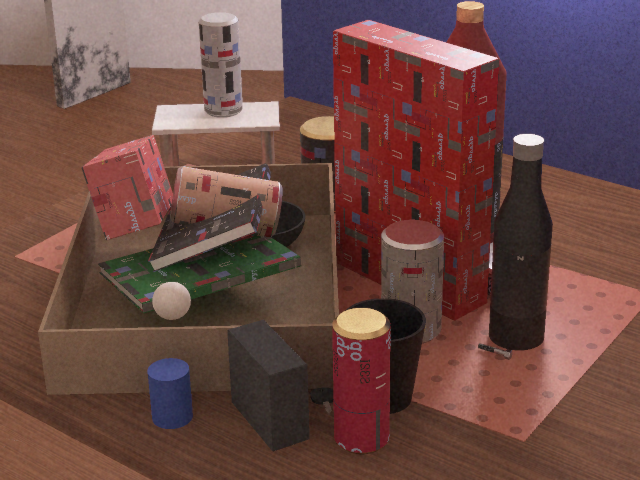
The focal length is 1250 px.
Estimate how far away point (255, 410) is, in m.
1.202
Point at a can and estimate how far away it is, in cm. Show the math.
Position in the image: (361, 380)
Opposite edges: (361, 308), (361, 453)
Size in the image = 453 - 308 = 145 px
Physical size ~ 13.9 cm
Distance from the camera = focal length * physical size / size in the image = 1250 * 13.9 / 145 = 119.8 cm
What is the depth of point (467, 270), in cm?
137.6
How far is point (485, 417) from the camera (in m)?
1.228
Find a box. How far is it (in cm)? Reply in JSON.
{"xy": [414, 151], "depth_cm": 134.8}
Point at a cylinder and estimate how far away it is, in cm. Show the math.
Position in the image: (170, 393)
Opposite edges: (167, 358), (173, 428)
Size in the image = sqrt((173 - 167)**2 + (428 - 358)**2) = 70 px
Physical size ~ 6.8 cm
Distance from the camera = focal length * physical size / size in the image = 1250 * 6.8 / 70 = 121.4 cm
